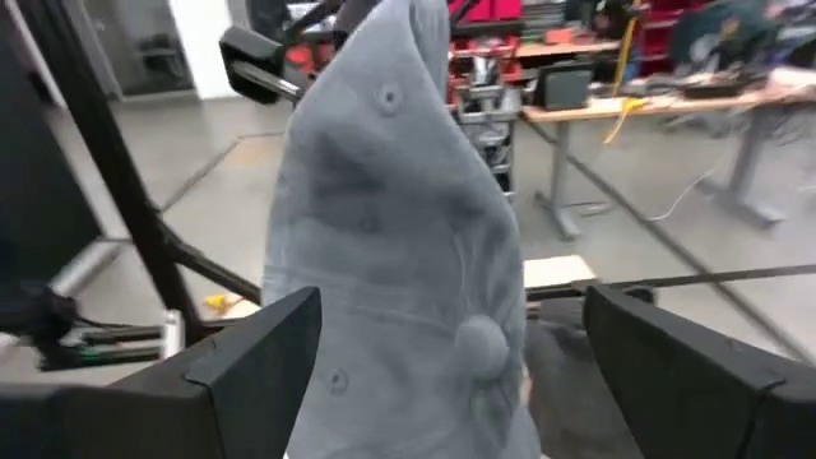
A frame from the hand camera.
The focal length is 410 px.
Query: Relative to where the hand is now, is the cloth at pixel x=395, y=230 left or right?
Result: Left.
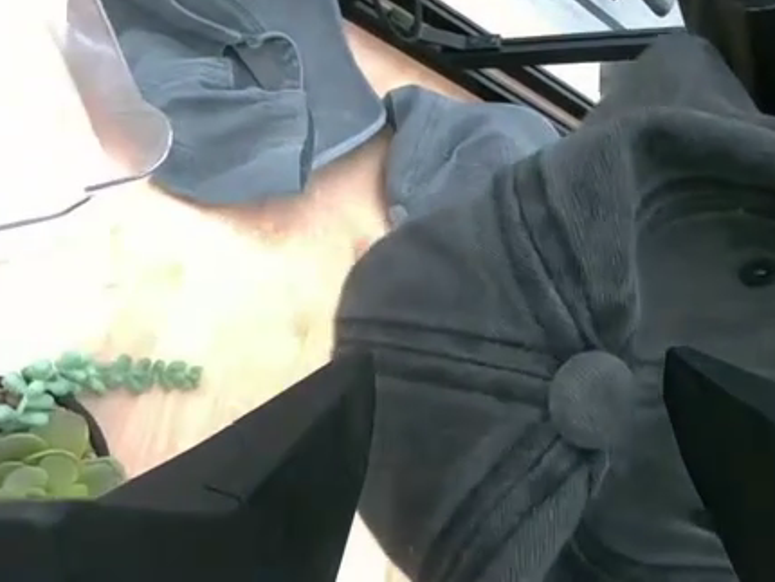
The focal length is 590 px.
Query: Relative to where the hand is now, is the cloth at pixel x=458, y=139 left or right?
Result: Left.
